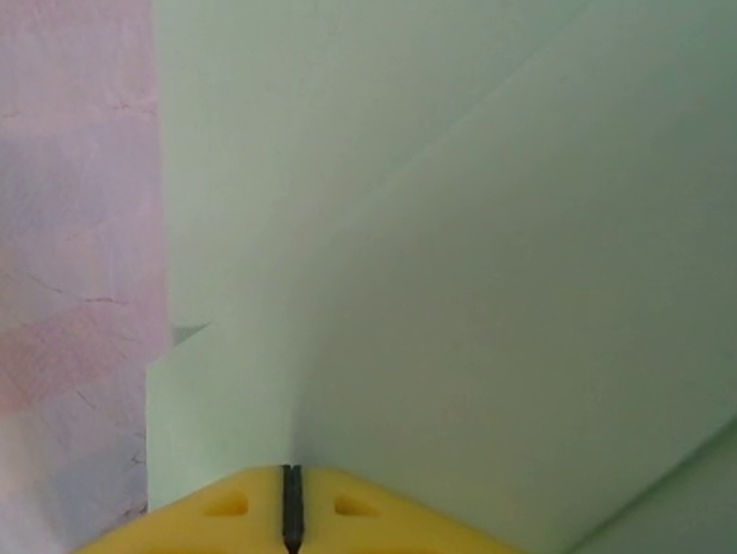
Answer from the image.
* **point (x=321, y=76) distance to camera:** 72 millimeters
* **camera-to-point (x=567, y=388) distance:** 64 millimeters
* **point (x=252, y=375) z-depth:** 97 millimeters
